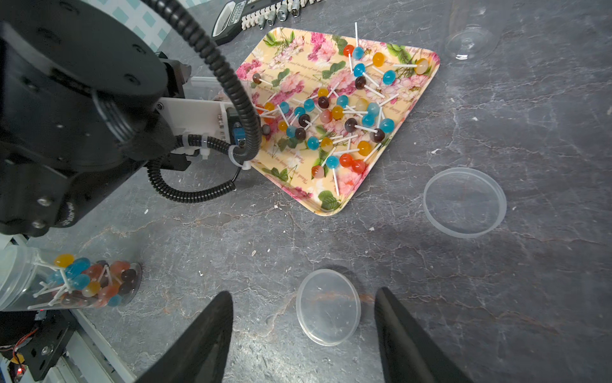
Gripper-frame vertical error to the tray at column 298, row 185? You'd move 2.4 centimeters down.
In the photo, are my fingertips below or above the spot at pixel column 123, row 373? In the photo, the fingertips are above the spot at pixel column 123, row 373.
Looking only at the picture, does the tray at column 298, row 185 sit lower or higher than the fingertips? In the picture, the tray at column 298, row 185 appears higher than the fingertips.
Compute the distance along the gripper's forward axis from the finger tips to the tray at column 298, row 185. Still 16.2 centimeters.
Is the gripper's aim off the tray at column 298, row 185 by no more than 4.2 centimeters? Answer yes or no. yes
